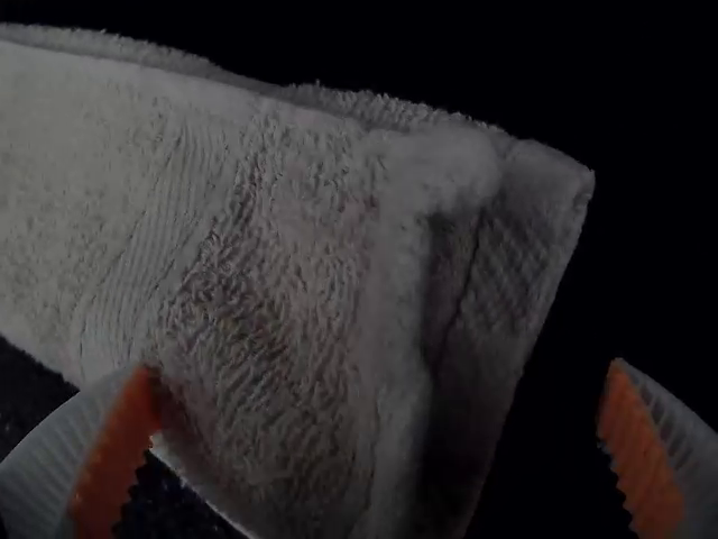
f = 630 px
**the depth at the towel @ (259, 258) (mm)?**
128

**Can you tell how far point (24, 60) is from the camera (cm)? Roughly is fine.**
16

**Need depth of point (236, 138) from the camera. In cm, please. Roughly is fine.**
13

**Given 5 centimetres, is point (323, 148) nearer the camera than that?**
No.

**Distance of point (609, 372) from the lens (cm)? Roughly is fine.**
12

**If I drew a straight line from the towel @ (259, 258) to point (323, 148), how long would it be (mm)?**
26

